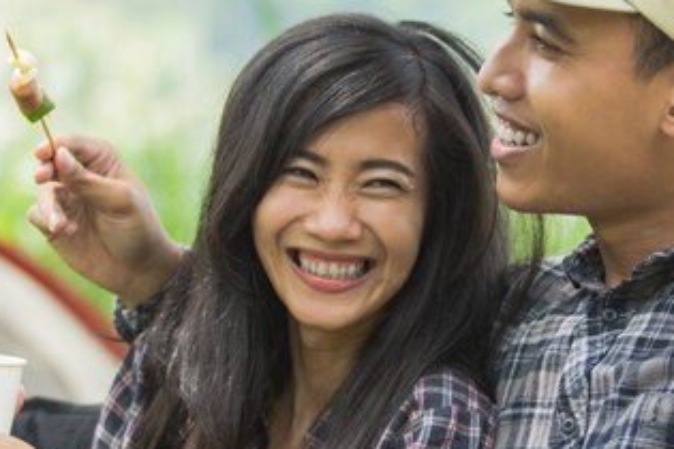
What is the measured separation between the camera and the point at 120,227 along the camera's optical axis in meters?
2.60

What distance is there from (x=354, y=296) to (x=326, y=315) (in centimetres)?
4

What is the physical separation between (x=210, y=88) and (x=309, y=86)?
6.32 m

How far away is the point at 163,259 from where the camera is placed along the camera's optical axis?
265 cm

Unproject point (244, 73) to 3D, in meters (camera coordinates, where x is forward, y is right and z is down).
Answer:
(2.43, -0.11, -0.18)

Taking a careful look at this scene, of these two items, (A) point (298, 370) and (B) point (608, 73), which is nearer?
(B) point (608, 73)

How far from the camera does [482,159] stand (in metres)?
2.41

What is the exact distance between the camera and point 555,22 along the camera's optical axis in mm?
2120

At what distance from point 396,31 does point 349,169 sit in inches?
8.7

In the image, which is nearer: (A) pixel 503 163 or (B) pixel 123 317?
(A) pixel 503 163

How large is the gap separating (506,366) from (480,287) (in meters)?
0.13

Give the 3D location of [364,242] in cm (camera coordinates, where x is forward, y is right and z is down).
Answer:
(232, 3, 2)

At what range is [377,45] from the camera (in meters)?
2.39

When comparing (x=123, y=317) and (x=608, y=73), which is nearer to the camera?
(x=608, y=73)

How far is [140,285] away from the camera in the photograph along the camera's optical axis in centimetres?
265

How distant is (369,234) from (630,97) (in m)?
0.37

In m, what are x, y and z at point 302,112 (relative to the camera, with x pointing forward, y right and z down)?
(2.33, -0.04, -0.13)

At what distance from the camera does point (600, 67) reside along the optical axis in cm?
210

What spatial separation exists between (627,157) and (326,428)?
20.3 inches

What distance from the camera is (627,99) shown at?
6.89ft

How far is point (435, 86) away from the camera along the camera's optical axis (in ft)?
7.89
